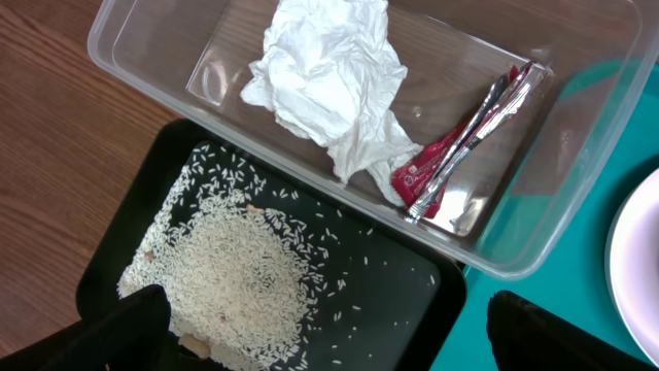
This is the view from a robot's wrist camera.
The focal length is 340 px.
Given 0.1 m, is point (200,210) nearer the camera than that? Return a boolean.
false
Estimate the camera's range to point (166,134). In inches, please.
10.8 in
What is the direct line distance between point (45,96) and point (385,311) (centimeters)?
39.7 cm
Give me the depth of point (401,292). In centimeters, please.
27.9 cm
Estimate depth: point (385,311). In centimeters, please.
27.9 cm
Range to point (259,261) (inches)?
11.6 in
